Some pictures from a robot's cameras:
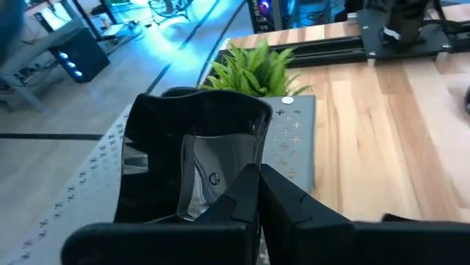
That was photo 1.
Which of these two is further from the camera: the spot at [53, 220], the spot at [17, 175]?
spot at [17, 175]
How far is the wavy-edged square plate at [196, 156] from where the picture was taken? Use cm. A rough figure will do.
14
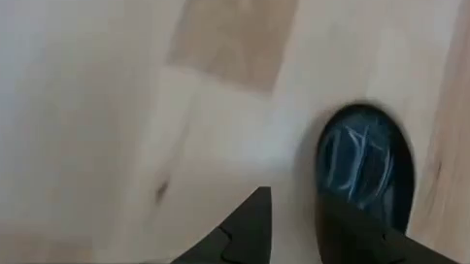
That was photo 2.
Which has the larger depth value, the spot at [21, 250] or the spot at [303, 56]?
spot at [303, 56]
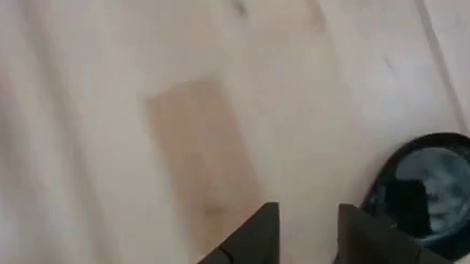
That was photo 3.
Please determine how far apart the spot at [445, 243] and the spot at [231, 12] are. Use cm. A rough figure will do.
14
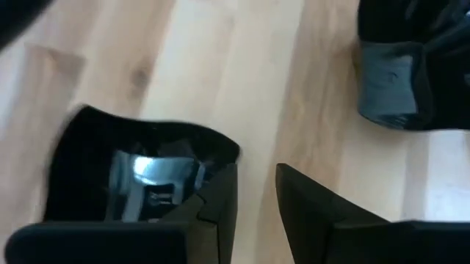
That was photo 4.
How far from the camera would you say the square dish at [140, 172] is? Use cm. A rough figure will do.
14
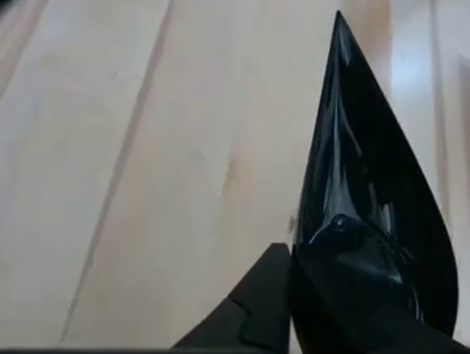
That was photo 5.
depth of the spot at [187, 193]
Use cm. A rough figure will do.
17
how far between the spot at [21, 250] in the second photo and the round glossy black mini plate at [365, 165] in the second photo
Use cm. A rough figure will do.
14
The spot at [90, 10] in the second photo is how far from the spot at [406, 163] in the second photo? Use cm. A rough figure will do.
15
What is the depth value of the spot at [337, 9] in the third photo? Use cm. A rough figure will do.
16
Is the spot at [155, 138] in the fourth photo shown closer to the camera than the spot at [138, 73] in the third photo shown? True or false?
true
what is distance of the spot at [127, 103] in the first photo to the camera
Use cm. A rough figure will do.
235
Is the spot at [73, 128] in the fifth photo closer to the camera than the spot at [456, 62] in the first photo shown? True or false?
true
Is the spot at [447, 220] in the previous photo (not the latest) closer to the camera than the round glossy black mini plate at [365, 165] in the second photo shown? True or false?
false
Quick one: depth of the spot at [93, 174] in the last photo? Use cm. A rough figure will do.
16
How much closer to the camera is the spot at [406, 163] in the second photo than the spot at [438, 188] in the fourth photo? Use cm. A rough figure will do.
2
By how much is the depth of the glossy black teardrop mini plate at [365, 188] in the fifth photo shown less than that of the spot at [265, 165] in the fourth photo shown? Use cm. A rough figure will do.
5
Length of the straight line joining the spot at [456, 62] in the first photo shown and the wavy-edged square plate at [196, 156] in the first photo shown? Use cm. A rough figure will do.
48
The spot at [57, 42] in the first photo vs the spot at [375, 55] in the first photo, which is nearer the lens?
spot at [375, 55] in the first photo
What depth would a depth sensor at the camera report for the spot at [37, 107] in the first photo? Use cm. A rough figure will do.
271
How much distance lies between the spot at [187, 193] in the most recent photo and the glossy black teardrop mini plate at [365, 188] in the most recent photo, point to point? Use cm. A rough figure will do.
8
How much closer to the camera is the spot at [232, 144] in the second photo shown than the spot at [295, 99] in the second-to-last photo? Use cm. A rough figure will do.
3
